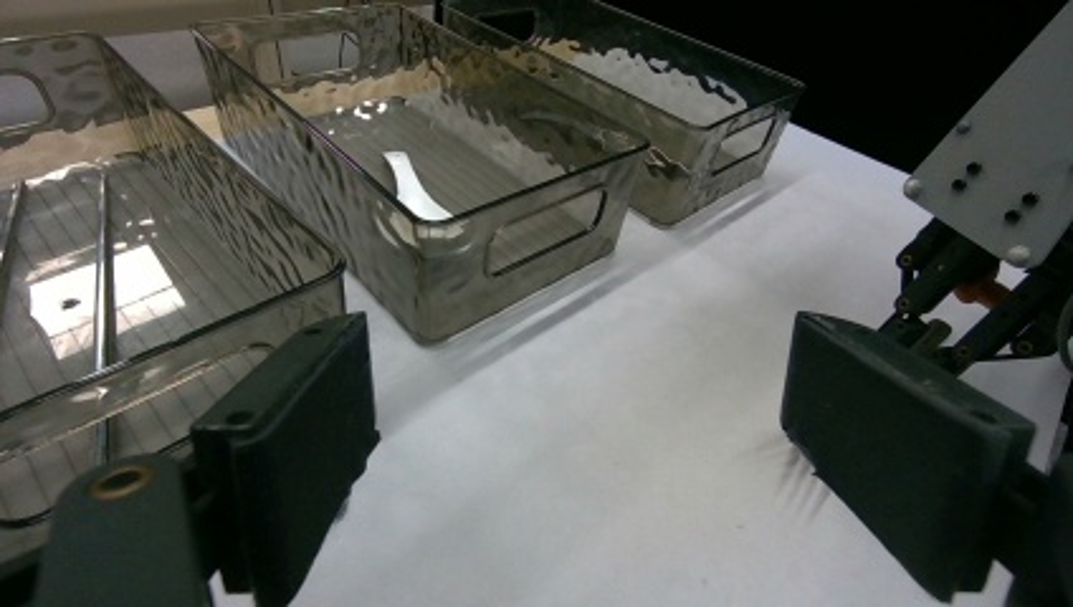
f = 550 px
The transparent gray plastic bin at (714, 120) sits 47.5 centimetres from the camera.
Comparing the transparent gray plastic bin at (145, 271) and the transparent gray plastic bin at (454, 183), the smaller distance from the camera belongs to the transparent gray plastic bin at (145, 271).
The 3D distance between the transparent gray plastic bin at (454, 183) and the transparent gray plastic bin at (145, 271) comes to 19.0 centimetres.
